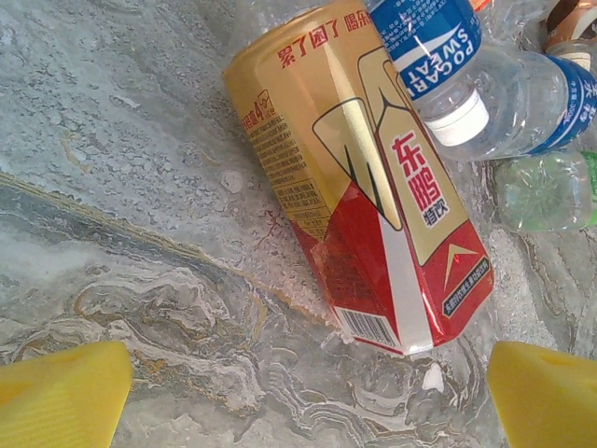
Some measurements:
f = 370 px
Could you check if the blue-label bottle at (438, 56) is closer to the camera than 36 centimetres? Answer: yep
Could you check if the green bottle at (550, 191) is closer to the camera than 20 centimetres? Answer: nope
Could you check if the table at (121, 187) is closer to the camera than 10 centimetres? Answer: nope
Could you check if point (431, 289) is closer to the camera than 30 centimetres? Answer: yep
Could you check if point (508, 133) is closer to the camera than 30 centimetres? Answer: yep
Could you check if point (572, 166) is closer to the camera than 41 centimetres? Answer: yep
